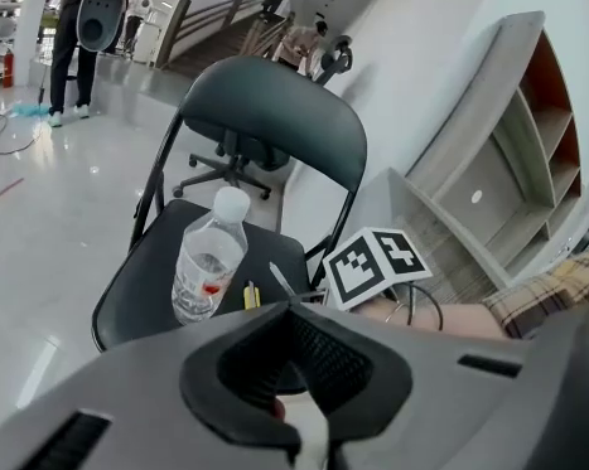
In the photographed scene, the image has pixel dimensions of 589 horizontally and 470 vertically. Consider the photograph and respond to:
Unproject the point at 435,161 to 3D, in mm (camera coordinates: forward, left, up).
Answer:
(373, -336, 165)

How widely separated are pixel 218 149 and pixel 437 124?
1.047 m

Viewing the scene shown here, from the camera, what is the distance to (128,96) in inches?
38.24

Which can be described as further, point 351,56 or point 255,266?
point 351,56

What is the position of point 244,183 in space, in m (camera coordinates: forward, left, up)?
(1.317, 0.366, 0.373)

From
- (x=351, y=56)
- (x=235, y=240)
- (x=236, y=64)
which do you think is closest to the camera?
(x=235, y=240)

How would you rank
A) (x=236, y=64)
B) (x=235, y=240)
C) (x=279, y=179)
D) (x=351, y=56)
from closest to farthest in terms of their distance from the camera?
(x=235, y=240)
(x=236, y=64)
(x=351, y=56)
(x=279, y=179)

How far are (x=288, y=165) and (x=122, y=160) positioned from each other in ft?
3.793

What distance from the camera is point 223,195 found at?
0.156 meters

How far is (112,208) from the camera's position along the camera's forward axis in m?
0.688

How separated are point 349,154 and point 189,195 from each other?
35.79 inches

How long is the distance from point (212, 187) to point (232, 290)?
95.3 cm

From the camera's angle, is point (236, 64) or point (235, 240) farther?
point (236, 64)

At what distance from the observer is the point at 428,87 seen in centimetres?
34.3

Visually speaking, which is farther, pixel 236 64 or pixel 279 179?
pixel 279 179

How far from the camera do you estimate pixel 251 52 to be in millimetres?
2063

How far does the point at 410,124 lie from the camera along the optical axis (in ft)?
1.280

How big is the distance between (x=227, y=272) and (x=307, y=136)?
323 mm

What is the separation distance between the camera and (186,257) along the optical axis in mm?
176

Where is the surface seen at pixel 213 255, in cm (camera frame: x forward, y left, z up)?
(17.6, 7.8, -2.1)

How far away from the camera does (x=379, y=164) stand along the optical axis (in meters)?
0.472

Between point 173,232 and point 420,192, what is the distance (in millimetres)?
506

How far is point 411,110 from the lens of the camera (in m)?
0.389
